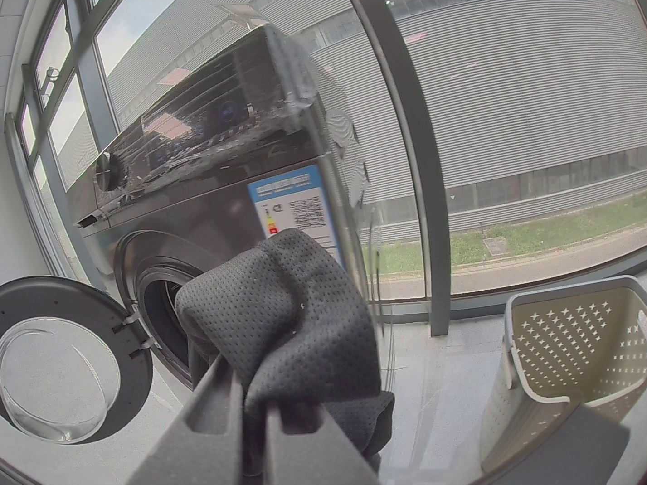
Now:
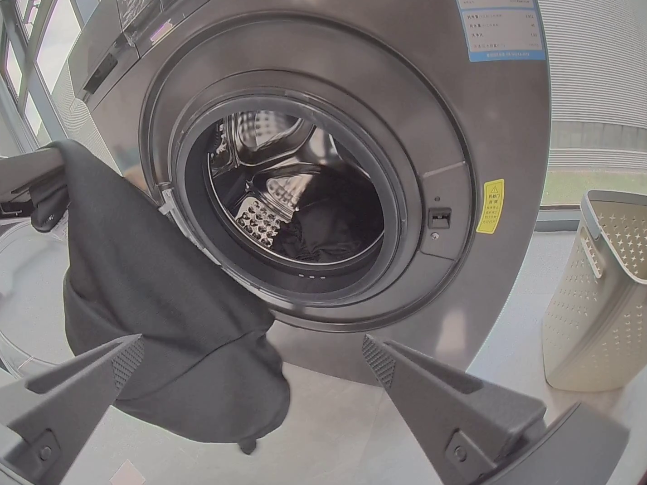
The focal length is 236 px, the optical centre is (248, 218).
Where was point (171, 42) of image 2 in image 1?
[125, 229]
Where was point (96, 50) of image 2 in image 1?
[84, 205]
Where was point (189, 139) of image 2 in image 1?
[143, 284]
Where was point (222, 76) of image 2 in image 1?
[156, 256]
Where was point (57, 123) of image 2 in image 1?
[62, 190]
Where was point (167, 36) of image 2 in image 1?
[123, 224]
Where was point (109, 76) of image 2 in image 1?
[93, 225]
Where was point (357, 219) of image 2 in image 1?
hidden
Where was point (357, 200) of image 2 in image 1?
hidden
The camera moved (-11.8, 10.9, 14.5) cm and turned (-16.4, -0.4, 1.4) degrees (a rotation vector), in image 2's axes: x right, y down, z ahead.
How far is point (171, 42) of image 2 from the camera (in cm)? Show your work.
In image 1: (125, 229)
Lens distortion: too large to triangulate
Depth: about 21.1 cm
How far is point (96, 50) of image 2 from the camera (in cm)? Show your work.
In image 1: (84, 205)
Lens distortion: too large to triangulate
Depth: about 25.8 cm
